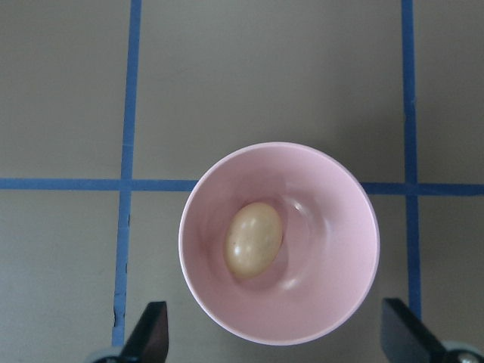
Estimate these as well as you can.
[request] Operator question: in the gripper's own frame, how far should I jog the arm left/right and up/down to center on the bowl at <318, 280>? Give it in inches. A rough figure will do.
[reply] Shift 2 inches right and 1 inch down.
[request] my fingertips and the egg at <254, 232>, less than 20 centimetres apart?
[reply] yes
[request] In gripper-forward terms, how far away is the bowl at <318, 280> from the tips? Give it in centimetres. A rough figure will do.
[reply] 10 centimetres more.
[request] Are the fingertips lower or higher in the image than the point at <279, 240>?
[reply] The fingertips are lower in the image.
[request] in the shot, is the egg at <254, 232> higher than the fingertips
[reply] Yes.
